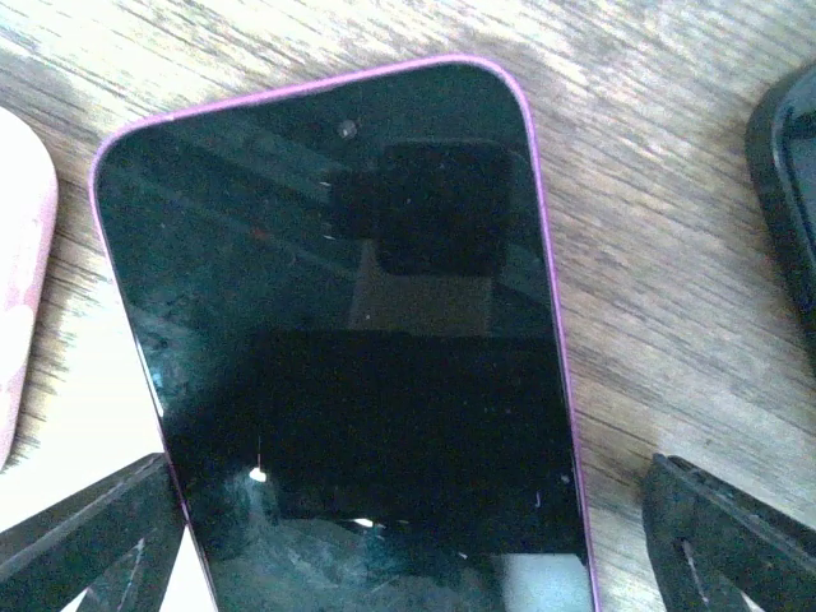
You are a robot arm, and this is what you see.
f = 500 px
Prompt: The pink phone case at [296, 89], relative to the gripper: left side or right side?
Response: In this image, the pink phone case at [296, 89] sits on the gripper's left.

